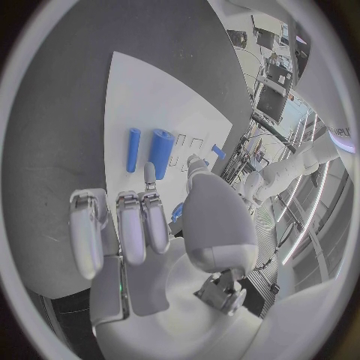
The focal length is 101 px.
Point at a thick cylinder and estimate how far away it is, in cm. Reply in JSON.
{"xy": [161, 153], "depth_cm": 13.7}
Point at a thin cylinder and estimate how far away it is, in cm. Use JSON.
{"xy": [132, 148], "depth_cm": 12.1}
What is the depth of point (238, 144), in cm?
54.6
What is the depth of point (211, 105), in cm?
19.7
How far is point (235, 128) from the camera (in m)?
0.377
